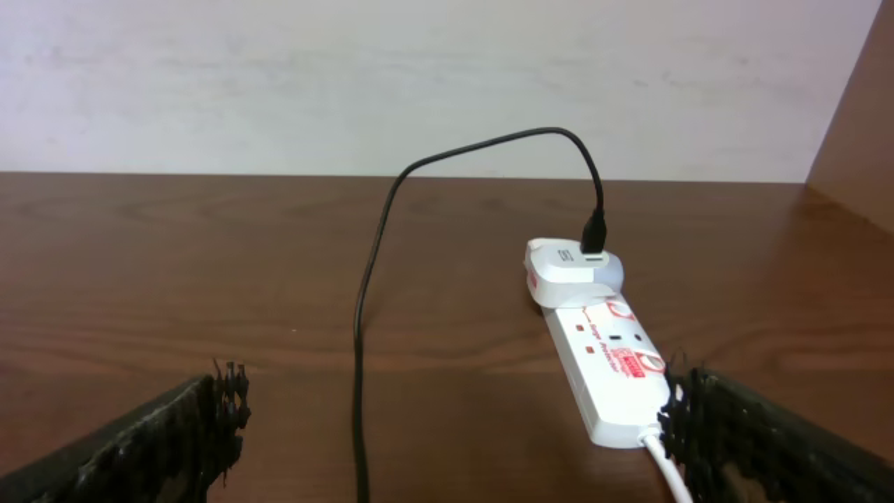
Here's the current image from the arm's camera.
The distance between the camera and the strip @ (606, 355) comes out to 12 inches.
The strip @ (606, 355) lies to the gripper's right.
